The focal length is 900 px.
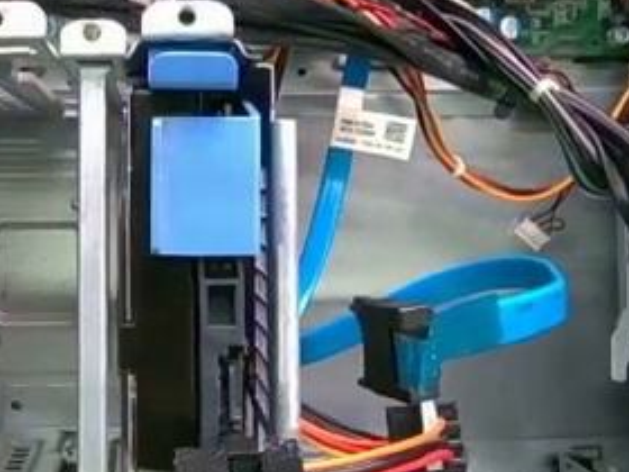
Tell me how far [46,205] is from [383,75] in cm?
12.5

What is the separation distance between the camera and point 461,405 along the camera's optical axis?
13.59 inches

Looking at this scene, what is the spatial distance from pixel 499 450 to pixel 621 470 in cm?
4.3

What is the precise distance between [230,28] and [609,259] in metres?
0.23

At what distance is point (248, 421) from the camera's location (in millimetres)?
179

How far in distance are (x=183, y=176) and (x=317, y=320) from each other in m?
0.17

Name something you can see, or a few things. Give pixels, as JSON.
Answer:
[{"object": "red-and-yellow disk wire", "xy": [383, 455]}]

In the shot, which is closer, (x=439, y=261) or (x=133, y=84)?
(x=133, y=84)

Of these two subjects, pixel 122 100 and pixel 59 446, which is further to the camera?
pixel 59 446

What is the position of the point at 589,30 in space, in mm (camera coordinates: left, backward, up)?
(-97, -328, 74)

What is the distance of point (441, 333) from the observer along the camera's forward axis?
206 millimetres

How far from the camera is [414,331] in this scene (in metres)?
0.20

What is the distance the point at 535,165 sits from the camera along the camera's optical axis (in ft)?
1.12

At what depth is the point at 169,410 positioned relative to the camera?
0.17 m

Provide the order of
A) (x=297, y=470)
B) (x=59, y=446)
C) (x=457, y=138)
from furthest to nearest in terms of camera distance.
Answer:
1. (x=457, y=138)
2. (x=59, y=446)
3. (x=297, y=470)

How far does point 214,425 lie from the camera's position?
0.569 ft

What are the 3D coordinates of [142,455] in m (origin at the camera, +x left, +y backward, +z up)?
(0.033, -0.172, -0.042)

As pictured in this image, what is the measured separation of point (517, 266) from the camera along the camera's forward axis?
0.675 ft
